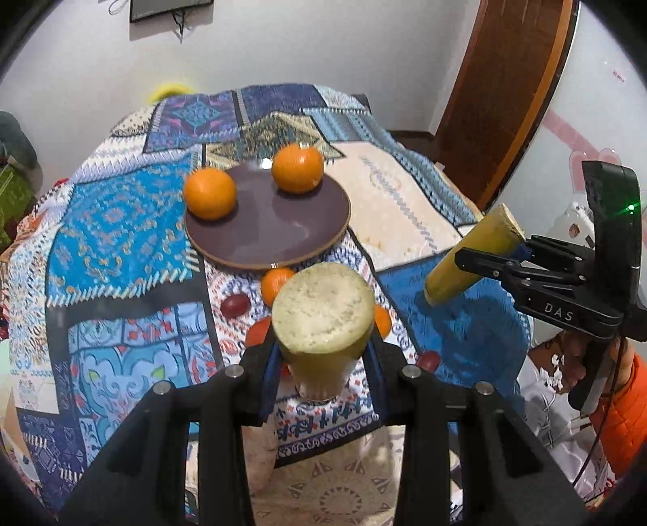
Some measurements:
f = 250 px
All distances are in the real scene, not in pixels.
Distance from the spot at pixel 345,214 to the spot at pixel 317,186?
around 71 mm
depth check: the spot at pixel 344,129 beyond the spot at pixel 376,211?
yep
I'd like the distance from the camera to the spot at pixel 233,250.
around 242 mm
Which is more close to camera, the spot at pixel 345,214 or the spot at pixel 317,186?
the spot at pixel 345,214
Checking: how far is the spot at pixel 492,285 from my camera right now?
around 283 mm
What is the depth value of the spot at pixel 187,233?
around 236 mm
